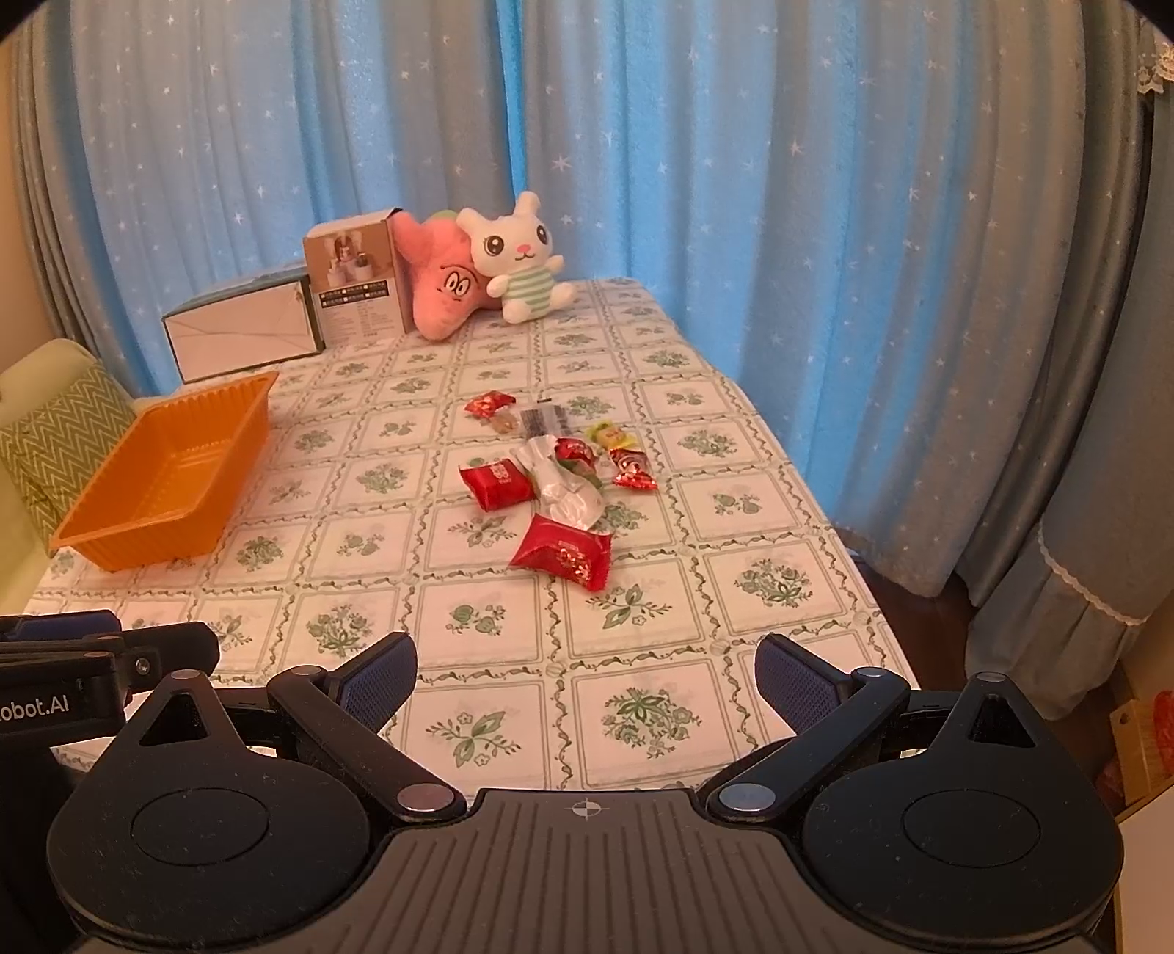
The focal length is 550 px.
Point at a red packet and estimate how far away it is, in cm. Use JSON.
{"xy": [564, 551], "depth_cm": 36.9}
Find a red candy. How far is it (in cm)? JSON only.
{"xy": [499, 485], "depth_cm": 43.5}
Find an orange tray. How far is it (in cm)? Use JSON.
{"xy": [161, 501], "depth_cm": 49.3}
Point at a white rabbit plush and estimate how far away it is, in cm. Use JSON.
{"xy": [511, 246], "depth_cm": 69.8}
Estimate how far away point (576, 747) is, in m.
0.286
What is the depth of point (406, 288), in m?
0.761
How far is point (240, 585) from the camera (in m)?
0.392
